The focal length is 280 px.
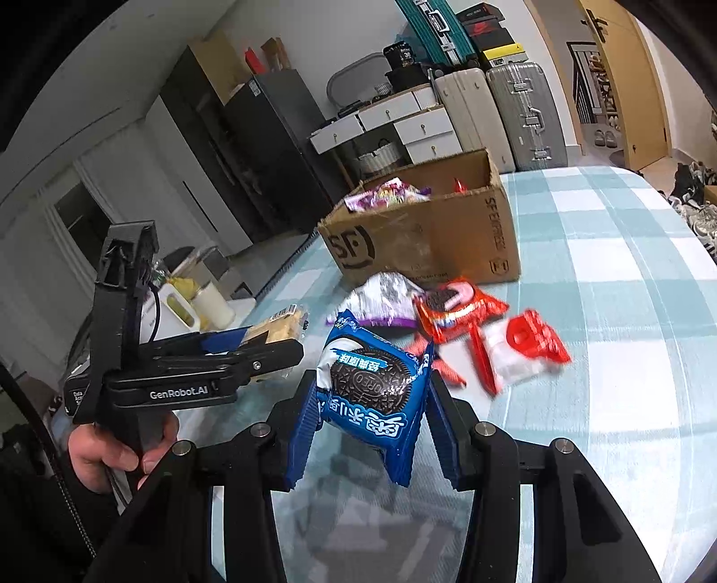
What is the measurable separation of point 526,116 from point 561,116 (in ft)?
2.159

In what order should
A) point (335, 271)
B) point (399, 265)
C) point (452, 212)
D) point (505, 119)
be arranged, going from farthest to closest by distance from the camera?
point (505, 119) > point (335, 271) > point (399, 265) > point (452, 212)

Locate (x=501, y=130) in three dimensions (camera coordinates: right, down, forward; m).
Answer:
(0.830, -1.149, 1.322)

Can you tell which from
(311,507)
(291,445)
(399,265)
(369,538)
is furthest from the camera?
(399,265)

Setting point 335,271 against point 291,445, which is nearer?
point 291,445

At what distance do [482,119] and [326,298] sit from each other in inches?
66.99

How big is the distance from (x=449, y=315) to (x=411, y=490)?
0.145 meters

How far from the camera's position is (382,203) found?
32.3cm

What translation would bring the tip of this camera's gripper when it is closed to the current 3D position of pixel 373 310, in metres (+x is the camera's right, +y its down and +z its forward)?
(0.001, -0.037, 0.128)

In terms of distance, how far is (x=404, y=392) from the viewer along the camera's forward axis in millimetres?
110

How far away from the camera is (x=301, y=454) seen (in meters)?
0.077

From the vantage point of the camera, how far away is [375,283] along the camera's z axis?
0.271 metres

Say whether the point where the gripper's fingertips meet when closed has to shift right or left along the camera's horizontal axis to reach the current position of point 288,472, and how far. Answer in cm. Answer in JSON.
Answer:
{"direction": "left", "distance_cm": 2.3}

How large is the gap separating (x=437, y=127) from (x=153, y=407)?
1.976 m

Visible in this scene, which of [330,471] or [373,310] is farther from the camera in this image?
[373,310]

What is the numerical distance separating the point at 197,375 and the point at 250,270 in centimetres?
275.1

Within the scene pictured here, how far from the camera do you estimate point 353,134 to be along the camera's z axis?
172.6 cm

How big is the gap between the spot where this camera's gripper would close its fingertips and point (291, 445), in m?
0.063

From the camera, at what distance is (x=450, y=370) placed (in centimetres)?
21.1

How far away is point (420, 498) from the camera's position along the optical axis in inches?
5.91

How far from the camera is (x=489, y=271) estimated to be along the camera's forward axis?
0.847 feet

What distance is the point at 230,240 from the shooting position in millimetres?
3176

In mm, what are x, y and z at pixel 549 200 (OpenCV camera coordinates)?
(281, -175, 341)

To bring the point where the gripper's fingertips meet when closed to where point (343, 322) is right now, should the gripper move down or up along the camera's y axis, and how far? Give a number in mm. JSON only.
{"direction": "up", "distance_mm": 31}

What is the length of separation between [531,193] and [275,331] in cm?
44.4

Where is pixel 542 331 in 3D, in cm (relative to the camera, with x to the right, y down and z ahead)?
(12.4, 1.5, 17.2)
